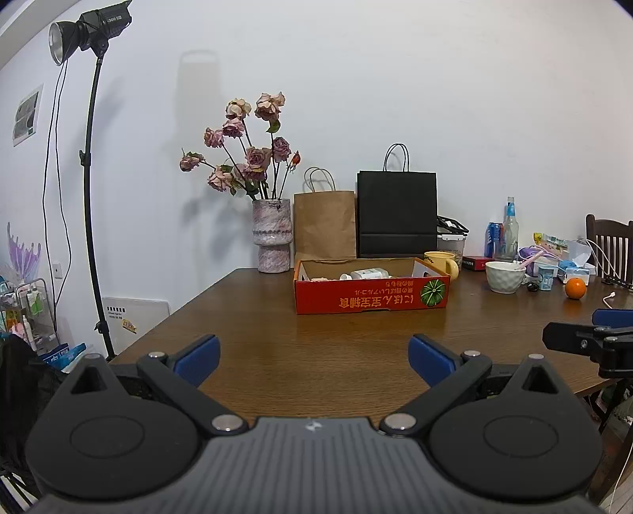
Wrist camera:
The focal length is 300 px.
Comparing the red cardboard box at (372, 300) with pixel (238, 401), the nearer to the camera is pixel (238, 401).
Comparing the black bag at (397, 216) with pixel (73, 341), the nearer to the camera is the black bag at (397, 216).
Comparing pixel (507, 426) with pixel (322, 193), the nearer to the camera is pixel (507, 426).
